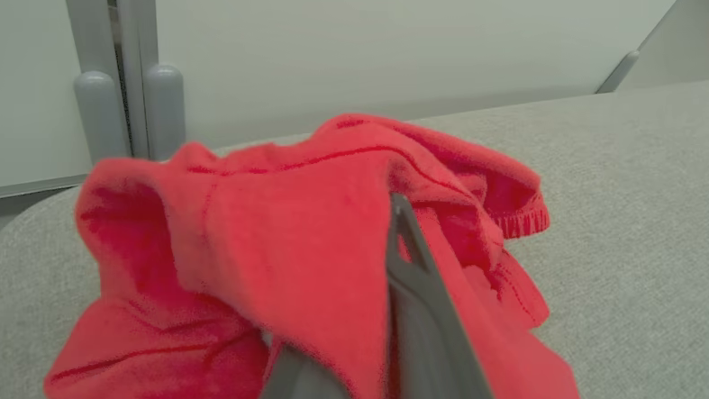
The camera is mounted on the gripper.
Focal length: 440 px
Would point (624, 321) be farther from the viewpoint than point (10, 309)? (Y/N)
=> Y
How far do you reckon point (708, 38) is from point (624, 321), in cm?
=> 245.3
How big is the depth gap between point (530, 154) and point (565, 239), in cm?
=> 6.3
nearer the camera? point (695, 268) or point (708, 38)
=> point (695, 268)
